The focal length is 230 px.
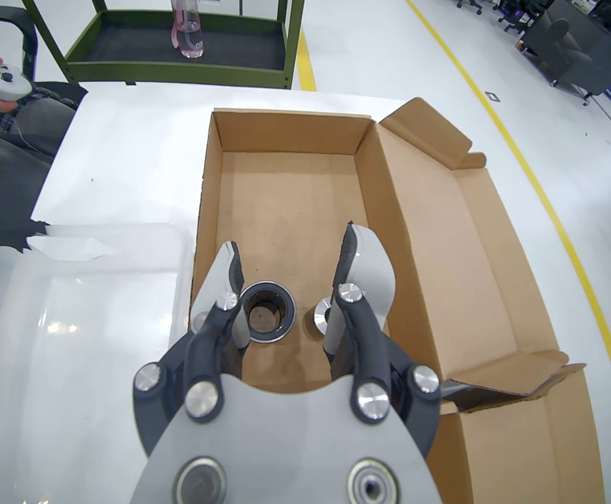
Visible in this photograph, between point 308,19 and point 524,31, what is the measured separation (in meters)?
3.05

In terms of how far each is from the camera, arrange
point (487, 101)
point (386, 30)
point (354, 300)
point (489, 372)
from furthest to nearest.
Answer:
point (386, 30) → point (487, 101) → point (489, 372) → point (354, 300)

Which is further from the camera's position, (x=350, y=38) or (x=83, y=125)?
(x=350, y=38)

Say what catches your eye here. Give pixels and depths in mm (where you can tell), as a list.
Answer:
- green cart (191, 75): 642 mm
- dark metal bearing ring (289, 316)
- small silver cylinder (321, 318)

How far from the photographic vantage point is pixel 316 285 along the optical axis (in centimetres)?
27.6

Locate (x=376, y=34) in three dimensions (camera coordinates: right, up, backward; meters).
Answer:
(0.646, 1.716, -1.785)

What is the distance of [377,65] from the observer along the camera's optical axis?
5.187ft

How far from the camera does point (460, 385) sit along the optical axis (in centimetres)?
18.4

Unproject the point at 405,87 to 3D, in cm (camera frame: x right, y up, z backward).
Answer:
(73.3, 106.5, -151.3)

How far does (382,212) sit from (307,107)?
245 millimetres

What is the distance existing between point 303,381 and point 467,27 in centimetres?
373.9

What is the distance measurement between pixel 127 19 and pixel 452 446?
1.33m

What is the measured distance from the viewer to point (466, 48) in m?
2.00

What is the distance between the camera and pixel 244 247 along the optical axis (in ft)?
0.93

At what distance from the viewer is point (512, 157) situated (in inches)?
54.71

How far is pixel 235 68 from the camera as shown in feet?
2.11

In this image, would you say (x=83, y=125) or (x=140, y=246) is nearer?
(x=140, y=246)

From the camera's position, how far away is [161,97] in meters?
0.37
